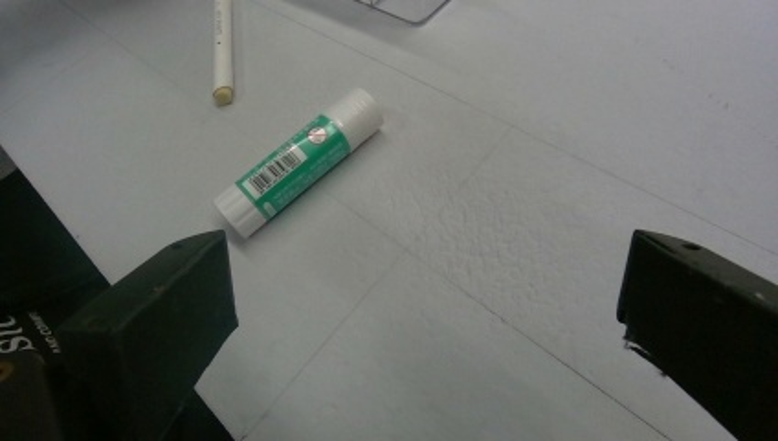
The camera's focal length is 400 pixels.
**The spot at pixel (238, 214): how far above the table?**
2.3 centimeters

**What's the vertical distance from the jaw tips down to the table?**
7.6 centimeters

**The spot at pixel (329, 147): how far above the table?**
2.2 centimeters

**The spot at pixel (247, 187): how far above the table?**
2.6 centimeters

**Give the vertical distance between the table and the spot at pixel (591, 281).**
0.0 centimeters

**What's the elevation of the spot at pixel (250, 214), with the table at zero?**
2.1 centimeters

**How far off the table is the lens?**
17.9 centimeters

